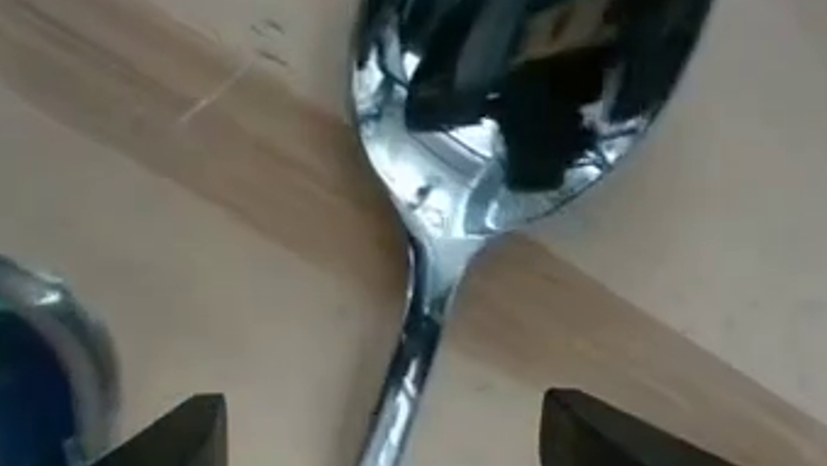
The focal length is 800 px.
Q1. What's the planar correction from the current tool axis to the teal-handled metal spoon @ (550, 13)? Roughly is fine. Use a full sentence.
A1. Lining the jaws up with the teal-handled metal spoon @ (550, 13) requires a translation of 2 cm to the right and 5 cm up.

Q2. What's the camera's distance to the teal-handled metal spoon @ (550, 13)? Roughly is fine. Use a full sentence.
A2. The distance between the camera and the teal-handled metal spoon @ (550, 13) comes out to 9 cm.

